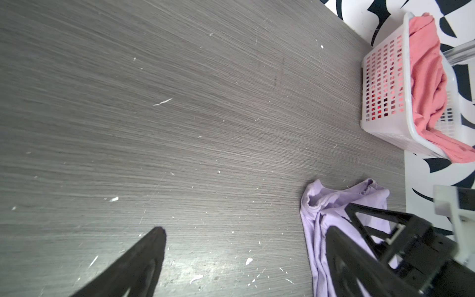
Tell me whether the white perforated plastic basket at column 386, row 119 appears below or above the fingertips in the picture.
Above
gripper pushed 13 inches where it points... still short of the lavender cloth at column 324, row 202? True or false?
False
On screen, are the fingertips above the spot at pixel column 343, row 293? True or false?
True
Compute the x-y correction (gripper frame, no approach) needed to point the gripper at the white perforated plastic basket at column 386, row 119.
Right 12.0 inches; down 1.1 inches
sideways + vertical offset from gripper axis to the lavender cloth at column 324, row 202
Right 5.9 inches; down 5.5 inches
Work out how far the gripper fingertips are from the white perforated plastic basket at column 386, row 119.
Approximately 16.0 inches
